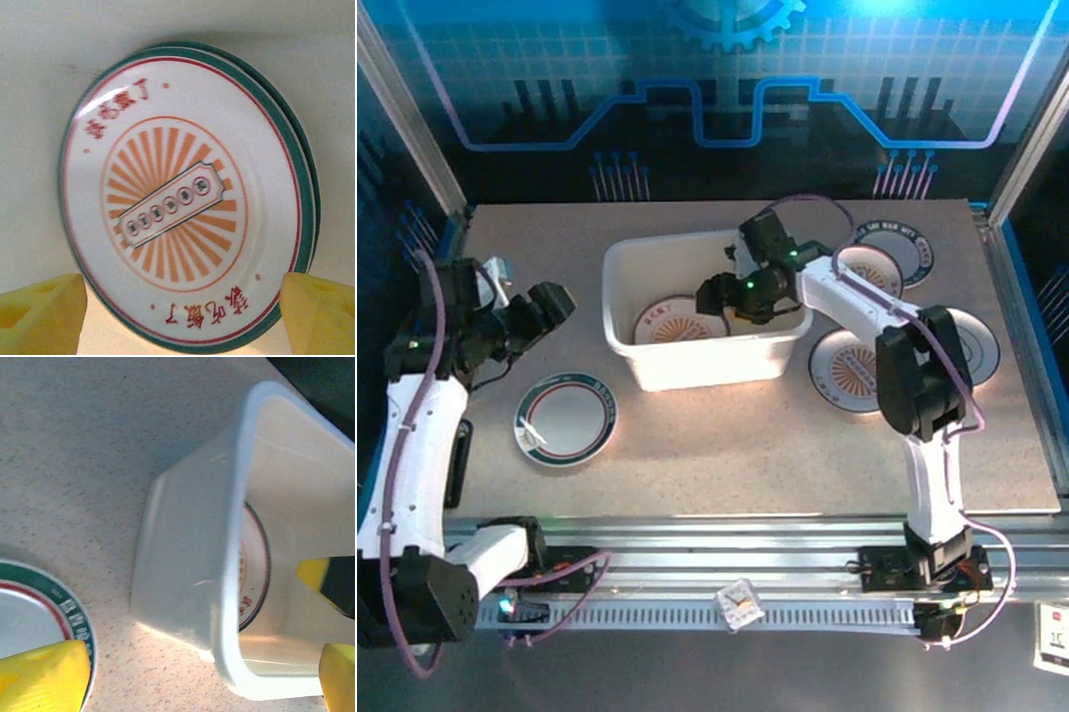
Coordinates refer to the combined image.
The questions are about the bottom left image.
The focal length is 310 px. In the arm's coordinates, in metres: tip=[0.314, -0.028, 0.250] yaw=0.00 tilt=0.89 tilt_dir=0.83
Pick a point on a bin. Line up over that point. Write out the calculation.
Bin: at (183, 571)
Where the gripper would land: (38, 612)
Gap right in the image ≈ 0.079 m
Gap up in the image ≈ 0.035 m
Image right, in the arm's axes = (cos(yaw), sin(yaw)) = (cos(0.00), sin(0.00)) = (1.000, 0.000)
Image up, in the arm's axes = (-sin(yaw), cos(yaw)) = (0.000, 1.000)
Move = gap right * image right + gap up * image up = 0.079 * (1.000, 0.000) + 0.035 * (0.000, 1.000) = (0.079, 0.035) m
New position = tip + move = (0.314, -0.028) + (0.079, 0.035) = (0.393, 0.007) m
Length of the move = sqrt(0.079^2 + 0.035^2) = 0.086 m
Lined up before moving (within 0.02 m)? 0.086 >= 0.02, so no
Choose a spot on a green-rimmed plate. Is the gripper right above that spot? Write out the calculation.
Green-rimmed plate: at (2, 618)
Where the gripper would land: (38, 612)
Gap right in the image ≈ -0.027 m
Gap up in the image ≈ -0.004 m
Image right, in the arm's axes = (cos(yaw), sin(yaw)) = (cos(0.00), sin(0.00)) = (1.000, 0.000)
Image up, in the arm's axes = (-sin(yaw), cos(yaw)) = (0.000, 1.000)
Move = gap right * image right + gap up * image up = -0.027 * (1.000, 0.000) + (-0.004) * (0.000, 1.000) = (-0.027, -0.004) m
New position = tip + move = (0.314, -0.028) + (-0.027, -0.004) = (0.287, -0.032) m
Length of the move = sqrt((-0.027)^2 + (-0.004)^2) = 0.027 m
Lined up (within 0.02 m)? 0.027 >= 0.02, so no
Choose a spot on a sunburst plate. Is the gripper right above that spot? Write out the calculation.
Sunburst plate: at (255, 566)
Where the gripper would land: (38, 612)
Gap right in the image ≈ 0.259 m
Gap up in the image ≈ 0.052 m
Image right, in the arm's axes = (cos(yaw), sin(yaw)) = (cos(0.00), sin(0.00)) = (1.000, 0.000)
Image up, in the arm's axes = (-sin(yaw), cos(yaw)) = (0.000, 1.000)
Move = gap right * image right + gap up * image up = 0.259 * (1.000, 0.000) + 0.052 * (0.000, 1.000) = (0.259, 0.052) m
New position = tip + move = (0.314, -0.028) + (0.259, 0.052) = (0.573, 0.024) m
Length of the move = sqrt(0.259^2 + 0.052^2) = 0.264 m
Lined up (within 0.02 m)? 0.264 >= 0.02, so no
